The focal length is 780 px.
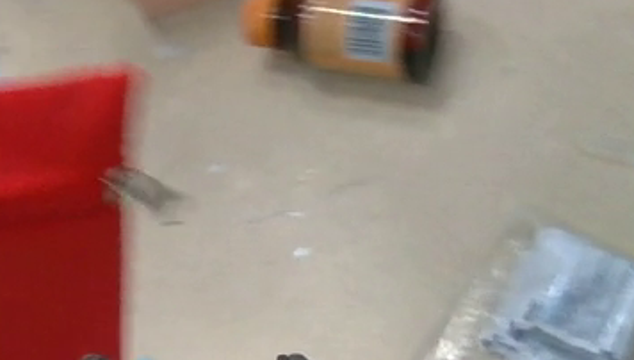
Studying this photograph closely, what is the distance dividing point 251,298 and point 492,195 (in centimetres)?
12.8

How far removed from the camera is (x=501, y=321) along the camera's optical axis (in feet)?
1.175

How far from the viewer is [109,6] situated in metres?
0.496

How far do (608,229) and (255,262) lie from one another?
6.55 inches

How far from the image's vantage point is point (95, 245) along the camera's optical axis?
193 millimetres

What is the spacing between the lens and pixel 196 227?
419 mm

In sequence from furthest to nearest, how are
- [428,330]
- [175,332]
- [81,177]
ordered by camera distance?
[175,332] > [428,330] > [81,177]

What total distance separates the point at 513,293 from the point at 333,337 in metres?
0.085

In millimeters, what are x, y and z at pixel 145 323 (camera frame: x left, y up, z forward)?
(93, -77, 404)

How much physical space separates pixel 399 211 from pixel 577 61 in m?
0.111

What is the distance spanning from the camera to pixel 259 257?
15.91 inches

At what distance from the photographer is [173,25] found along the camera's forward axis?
18.79 inches

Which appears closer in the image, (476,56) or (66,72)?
(476,56)

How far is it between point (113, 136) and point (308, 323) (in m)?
0.220

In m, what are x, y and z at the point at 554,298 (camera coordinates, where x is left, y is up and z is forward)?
(-0.101, -0.052, 0.346)

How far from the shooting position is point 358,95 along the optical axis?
42.8 centimetres

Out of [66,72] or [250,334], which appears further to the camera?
[66,72]

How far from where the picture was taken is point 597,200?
1.237ft

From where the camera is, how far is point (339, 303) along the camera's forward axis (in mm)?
384

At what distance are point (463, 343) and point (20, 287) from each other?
0.231 m

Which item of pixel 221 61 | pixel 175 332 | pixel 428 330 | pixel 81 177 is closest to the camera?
pixel 81 177

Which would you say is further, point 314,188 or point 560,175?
point 314,188

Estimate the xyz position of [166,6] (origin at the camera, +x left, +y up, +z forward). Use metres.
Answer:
(0.092, 0.104, 0.476)
